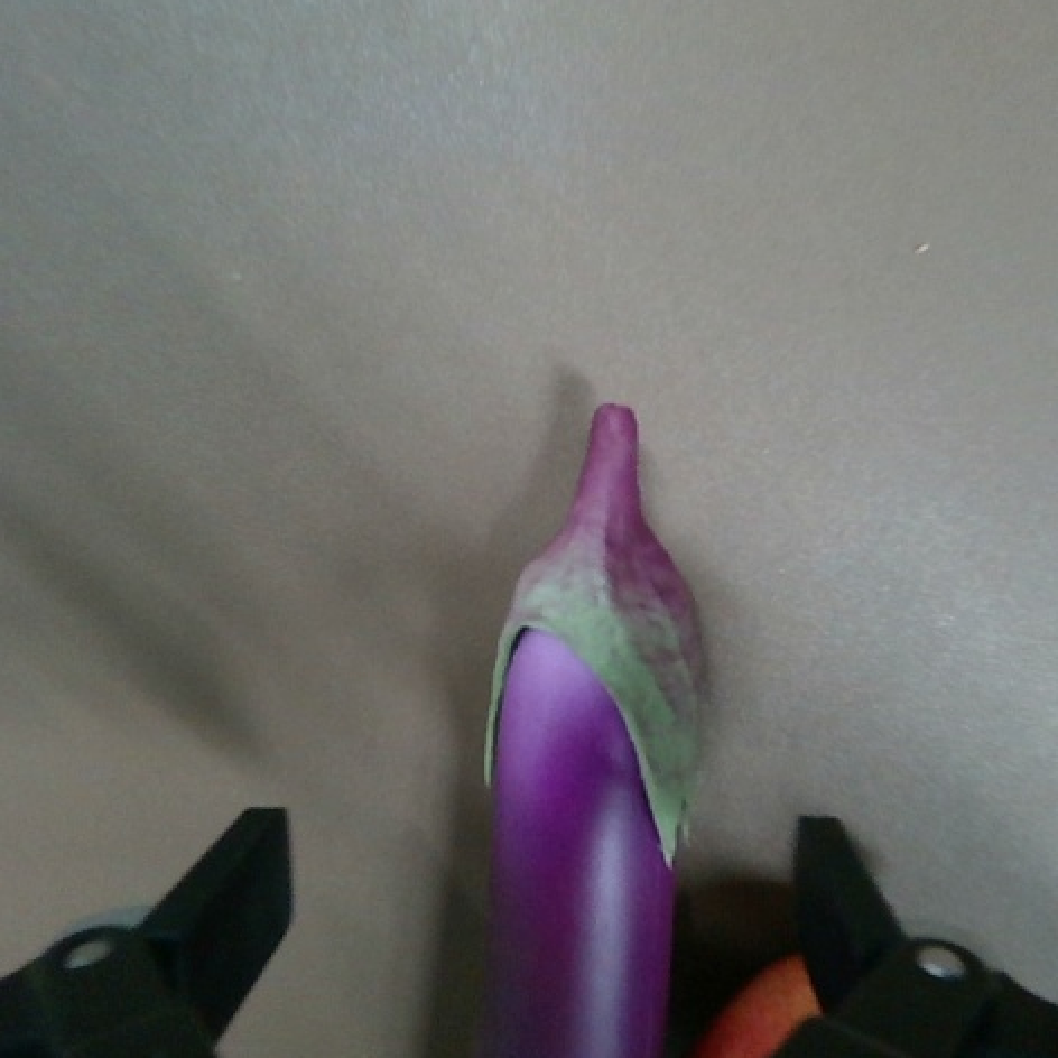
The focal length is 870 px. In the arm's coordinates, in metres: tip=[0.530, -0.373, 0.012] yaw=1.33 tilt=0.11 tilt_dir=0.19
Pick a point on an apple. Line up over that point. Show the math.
Apple: pixel (774, 1005)
Spot straight below the gripper: (544, 867)
Gap right in the picture ≈ 0.044 m
Gap up in the picture ≈ -0.030 m
Picture right, in the arm's axes = (cos(yaw), sin(yaw)) = (cos(1.33), sin(1.33)) = (0.238, 0.971)
Picture up, in the arm's axes = (-sin(yaw), cos(yaw)) = (-0.971, 0.238)
Move = gap right × picture right + gap up × picture up = 0.044 × (0.238, 0.971) + (-0.030) × (-0.971, 0.238) = (0.040, 0.036) m
Target = tip + move = (0.530, -0.373) + (0.040, 0.036) = (0.570, -0.337) m
Distance to move = √(0.040² + 0.036²) = 0.054 m
Lined up before moving (within 0.02 m)? 0.054 ≥ 0.02, so no
